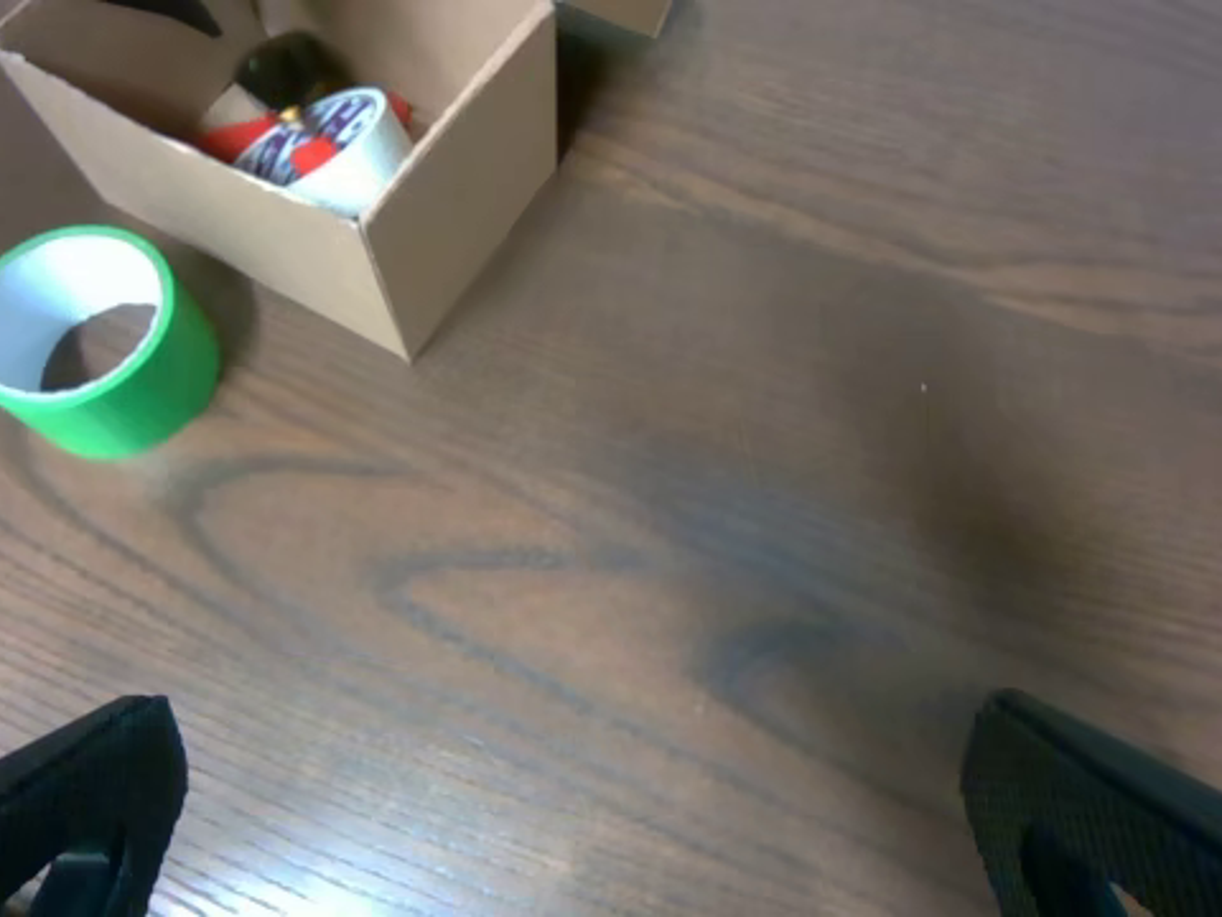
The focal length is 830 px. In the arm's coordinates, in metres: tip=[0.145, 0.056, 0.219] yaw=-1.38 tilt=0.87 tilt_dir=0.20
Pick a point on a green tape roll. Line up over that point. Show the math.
Green tape roll: pixel (80, 271)
Where the gripper would land: (575, 815)
Offset right in the picture: about -0.221 m
Offset up in the picture: about 0.219 m
Picture right, in the arm's axes = (cos(yaw), sin(yaw)) = (cos(-1.38), sin(-1.38)) = (0.190, -0.982)
Picture up, in the arm's axes = (-sin(yaw), cos(yaw)) = (0.982, 0.190)
Move = offset right * picture right + offset up * picture up = -0.221 * (0.190, -0.982) + 0.219 * (0.982, 0.190) = (0.173, 0.259) m
New position = tip + move = (0.145, 0.056) + (0.173, 0.259) = (0.318, 0.315) m
Length of the move = sqrt(0.173^2 + 0.259^2) = 0.311 m
Already lined up (within 0.02 m)? 0.311 >= 0.02, so no
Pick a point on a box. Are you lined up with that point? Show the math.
Box: pixel (120, 75)
Where the gripper would land: (575, 815)
Offset right in the picture: about -0.214 m
Offset up in the picture: about 0.312 m
Picture right, in the arm's axes = (cos(yaw), sin(yaw)) = (cos(-1.38), sin(-1.38)) = (0.190, -0.982)
Picture up, in the arm's axes = (-sin(yaw), cos(yaw)) = (0.982, 0.190)
Move = offset right * picture right + offset up * picture up = -0.214 * (0.190, -0.982) + 0.312 * (0.982, 0.190) = (0.266, 0.269) m
New position = tip + move = (0.145, 0.056) + (0.266, 0.269) = (0.411, 0.325) m
Length of the move = sqrt(0.266^2 + 0.269^2) = 0.378 m
Lined up (within 0.02 m)? 0.378 >= 0.02, so no
